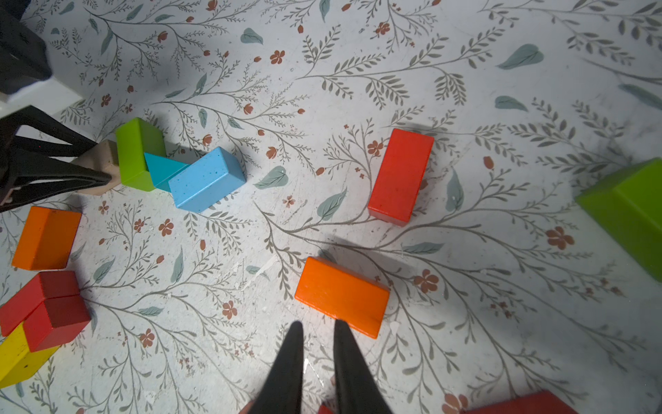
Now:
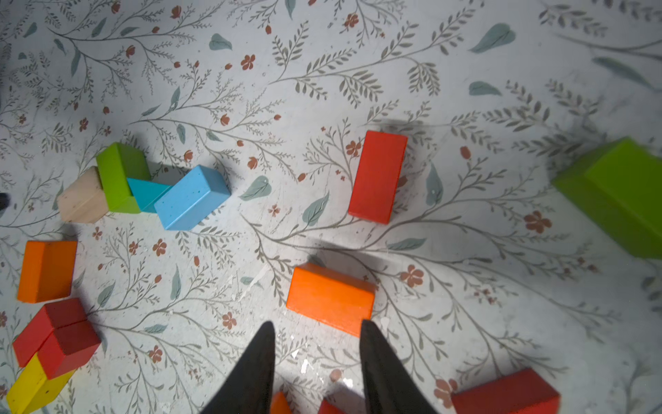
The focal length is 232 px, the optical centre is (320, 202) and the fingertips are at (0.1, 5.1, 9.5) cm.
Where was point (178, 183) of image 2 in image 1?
[196, 162]
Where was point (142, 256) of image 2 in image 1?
[146, 235]
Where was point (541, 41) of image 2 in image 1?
[569, 64]
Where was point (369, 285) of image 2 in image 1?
[382, 286]
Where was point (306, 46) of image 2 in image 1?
[335, 48]
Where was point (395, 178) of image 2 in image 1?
[418, 178]
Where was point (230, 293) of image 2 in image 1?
[234, 281]
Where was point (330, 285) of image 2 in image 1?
[343, 281]
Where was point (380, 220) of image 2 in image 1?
[400, 219]
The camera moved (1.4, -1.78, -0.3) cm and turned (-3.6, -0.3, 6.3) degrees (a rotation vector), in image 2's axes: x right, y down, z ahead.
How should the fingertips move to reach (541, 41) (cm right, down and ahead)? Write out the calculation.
Match in image 1: (569, 64)
Lens distortion: small
Corrected for the turn = (569, 64) rotated by (3.6, 0.3, -6.3) degrees = (565, 14)
Shift in y = 14 - 41 = -27 px
Pixels from centre = 14 - 202 = -188 px
Depth = (focal length * move down - pixels from centre * move ahead) / shift = (232 * (-1.78) - (-188) * (-0.3)) / (-27) = (-412.96 - 56.4) / (-27) = -469.36 / (-27) = 17.4 cm
Right of the camera ≈ 16.7 cm
Down from the camera ≈ -11.3 cm
From the fingertips = (right, down, depth) - fingertips = (16.7, -11.3, 17.4) - (0.1, 5.1, 9.5) = (16.6, -16.4, 7.9) cm
Is that point where the fingertips would close? no
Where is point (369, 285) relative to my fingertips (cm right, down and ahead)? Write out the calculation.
Match in image 1: (382, 286)
Lens distortion: small
Corrected for the turn = (382, 286) rotated by (3.6, 0.3, -6.3) degrees = (390, 263)
Shift in y = 263 - 285 = -22 px
Pixels from centre = 263 - 202 = 61 px
Depth = (focal length * move down - pixels from centre * move ahead) / shift = (232 * (-1.78) - 61 * (-0.3)) / (-22) = (-412.96 - (-18.3)) / (-22) = -394.66 / (-22) = 17.9 cm
Right of the camera ≈ 3.8 cm
Down from the camera ≈ 6.0 cm
From the fingertips = (right, down, depth) - fingertips = (3.8, 6.0, 17.9) - (0.1, 5.1, 9.5) = (3.7, 0.9, 8.4) cm
Is that point where the fingertips would close? no
